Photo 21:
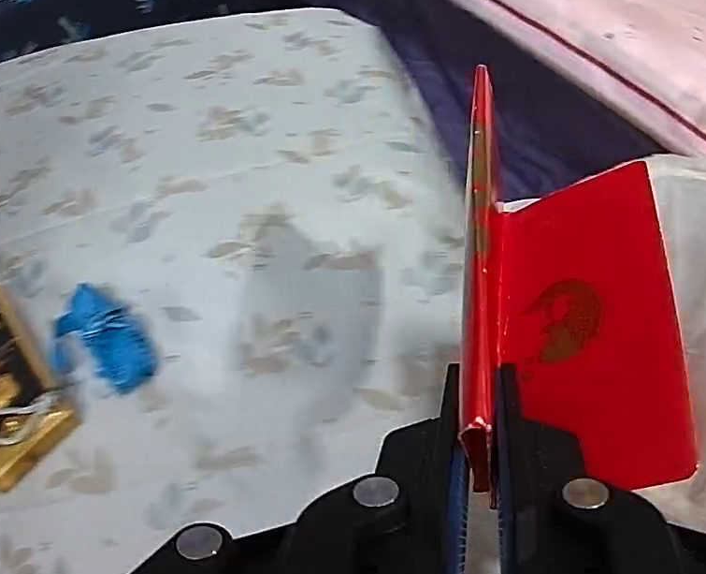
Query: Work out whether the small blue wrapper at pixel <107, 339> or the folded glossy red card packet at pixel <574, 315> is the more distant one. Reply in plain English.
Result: The small blue wrapper is the more distant one.
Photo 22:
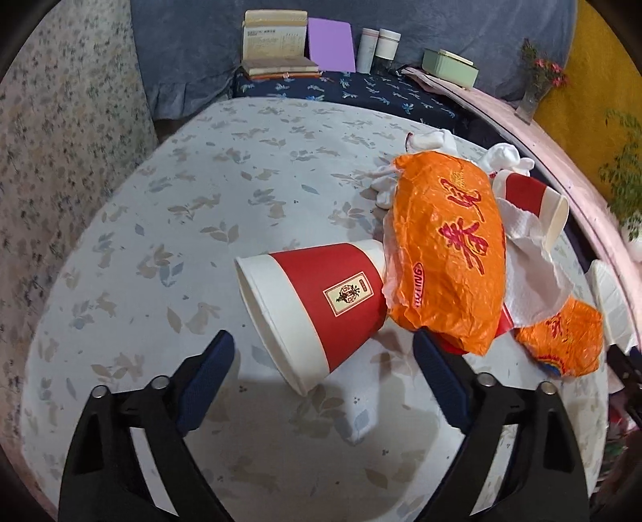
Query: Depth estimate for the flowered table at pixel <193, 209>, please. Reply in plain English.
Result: Roughly 7.8 inches from the viewpoint.
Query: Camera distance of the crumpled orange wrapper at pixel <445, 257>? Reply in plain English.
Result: I'd estimate 4.7 inches.
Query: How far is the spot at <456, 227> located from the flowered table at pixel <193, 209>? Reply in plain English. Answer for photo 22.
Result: Roughly 8.2 inches.
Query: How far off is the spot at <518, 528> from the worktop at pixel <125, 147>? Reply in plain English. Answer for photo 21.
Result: 12.9 inches
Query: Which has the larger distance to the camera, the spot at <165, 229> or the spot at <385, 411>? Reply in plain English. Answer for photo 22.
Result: The spot at <165, 229>, I'd say.
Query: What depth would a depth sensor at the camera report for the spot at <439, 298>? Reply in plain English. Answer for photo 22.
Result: Looks like 4.7 inches.
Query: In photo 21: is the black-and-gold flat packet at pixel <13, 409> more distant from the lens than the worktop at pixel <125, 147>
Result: nope
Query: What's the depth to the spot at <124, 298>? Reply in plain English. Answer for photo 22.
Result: Its depth is about 5.6 inches.
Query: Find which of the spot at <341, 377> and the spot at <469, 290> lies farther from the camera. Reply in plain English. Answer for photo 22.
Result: I'd go with the spot at <341, 377>.
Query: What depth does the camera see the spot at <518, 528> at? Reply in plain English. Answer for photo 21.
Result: 2.8 inches from the camera.
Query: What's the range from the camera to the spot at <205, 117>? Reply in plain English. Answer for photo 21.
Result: Maybe 13.7 inches.
